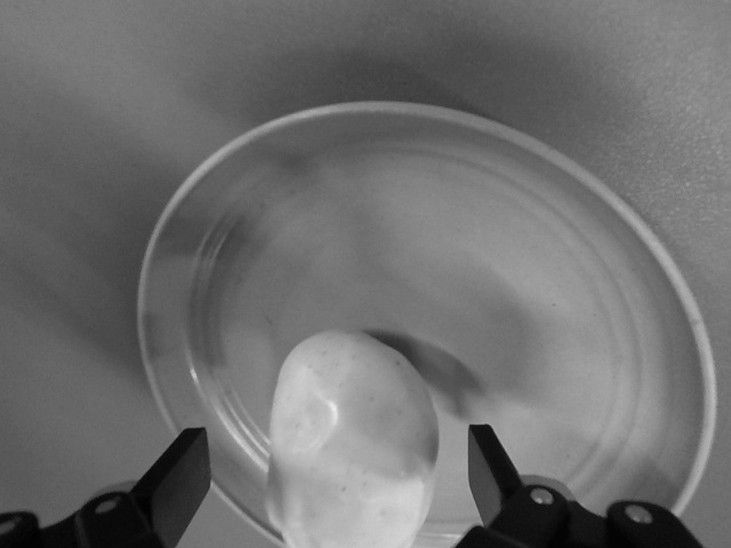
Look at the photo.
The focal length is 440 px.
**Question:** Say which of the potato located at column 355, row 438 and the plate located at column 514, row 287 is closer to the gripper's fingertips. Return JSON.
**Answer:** {"answer": "potato"}

